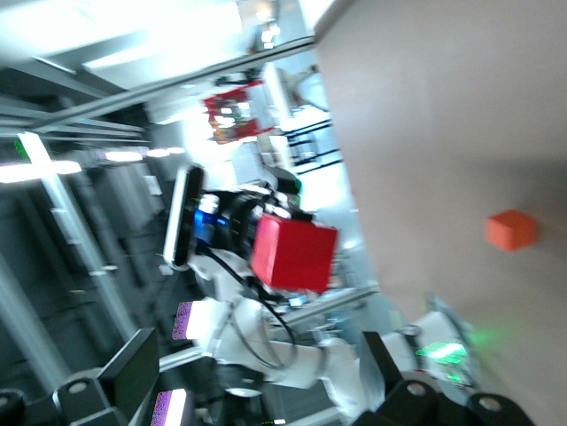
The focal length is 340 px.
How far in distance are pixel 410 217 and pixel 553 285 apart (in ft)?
1.571

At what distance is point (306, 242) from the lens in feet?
0.670

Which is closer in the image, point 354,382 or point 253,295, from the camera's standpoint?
point 253,295

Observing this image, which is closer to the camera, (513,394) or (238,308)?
(238,308)

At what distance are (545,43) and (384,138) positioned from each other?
22.95 inches

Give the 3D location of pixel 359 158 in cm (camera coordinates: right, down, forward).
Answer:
(27.7, -21.1, 129.6)

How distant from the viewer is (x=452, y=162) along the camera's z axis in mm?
732

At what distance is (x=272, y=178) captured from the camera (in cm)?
30.2

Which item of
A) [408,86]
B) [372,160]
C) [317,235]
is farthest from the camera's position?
[372,160]

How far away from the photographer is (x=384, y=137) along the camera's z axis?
40.00 inches

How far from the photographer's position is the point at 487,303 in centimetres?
77.9

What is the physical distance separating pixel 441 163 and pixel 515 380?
518 mm

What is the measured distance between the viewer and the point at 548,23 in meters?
0.434

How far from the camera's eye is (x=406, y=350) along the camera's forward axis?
97.7cm

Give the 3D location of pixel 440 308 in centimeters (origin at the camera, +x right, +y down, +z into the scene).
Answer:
(46.9, 28.4, 103.3)

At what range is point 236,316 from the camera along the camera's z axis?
694mm

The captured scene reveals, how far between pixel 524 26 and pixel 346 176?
1.067 metres

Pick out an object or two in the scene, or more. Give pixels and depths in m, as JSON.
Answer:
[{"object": "red block", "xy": [294, 253], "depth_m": 0.202}]
